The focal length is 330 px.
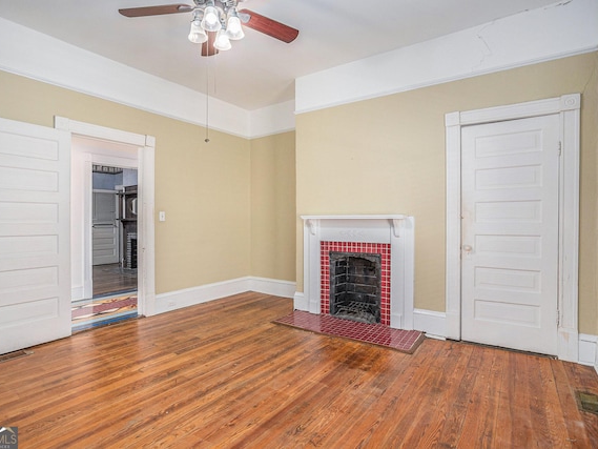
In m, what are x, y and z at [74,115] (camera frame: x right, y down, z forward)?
(-2.42, -1.17, 3.49)

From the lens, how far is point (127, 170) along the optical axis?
29.5 feet

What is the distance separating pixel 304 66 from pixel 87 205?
3914 millimetres

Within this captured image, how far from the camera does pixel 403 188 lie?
3.75 metres

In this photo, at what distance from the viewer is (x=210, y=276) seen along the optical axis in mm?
5019

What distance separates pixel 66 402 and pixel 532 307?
3843 millimetres

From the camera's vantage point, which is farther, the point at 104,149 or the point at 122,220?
the point at 122,220

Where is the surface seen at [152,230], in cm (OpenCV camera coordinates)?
(-189, 8, 424)

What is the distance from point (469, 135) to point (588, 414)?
2427mm

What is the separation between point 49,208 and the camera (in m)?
3.24

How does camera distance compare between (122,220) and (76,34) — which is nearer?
(76,34)

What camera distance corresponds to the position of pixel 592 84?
2.90 metres

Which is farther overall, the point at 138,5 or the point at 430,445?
the point at 138,5

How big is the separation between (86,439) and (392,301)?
2.97 metres

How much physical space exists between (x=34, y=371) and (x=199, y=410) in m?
1.59

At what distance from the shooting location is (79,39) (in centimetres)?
335

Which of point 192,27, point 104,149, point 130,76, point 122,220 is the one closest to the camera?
point 192,27

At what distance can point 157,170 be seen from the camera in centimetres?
431

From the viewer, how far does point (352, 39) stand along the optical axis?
3.50 m

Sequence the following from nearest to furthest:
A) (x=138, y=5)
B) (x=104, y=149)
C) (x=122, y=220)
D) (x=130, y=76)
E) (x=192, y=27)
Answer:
(x=192, y=27) → (x=138, y=5) → (x=130, y=76) → (x=104, y=149) → (x=122, y=220)

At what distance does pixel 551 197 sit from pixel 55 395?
14.0 ft

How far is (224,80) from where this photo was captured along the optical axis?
4376 millimetres

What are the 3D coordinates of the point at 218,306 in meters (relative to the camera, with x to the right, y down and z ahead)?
(-1.15, 1.16, 4.68)
